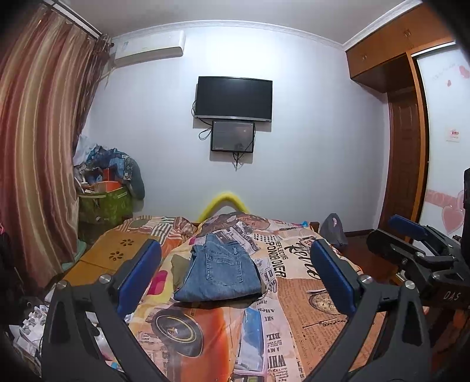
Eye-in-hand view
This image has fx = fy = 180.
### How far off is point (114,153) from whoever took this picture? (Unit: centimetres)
137.5cm from the camera.

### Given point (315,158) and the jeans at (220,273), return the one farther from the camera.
That's point (315,158).

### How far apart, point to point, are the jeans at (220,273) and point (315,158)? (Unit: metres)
It's about 1.626m.

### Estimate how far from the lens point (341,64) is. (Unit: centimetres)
About 152.4cm from the camera.

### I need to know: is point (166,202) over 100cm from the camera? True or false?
True.

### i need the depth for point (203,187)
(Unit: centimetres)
Depth: 172.3cm.

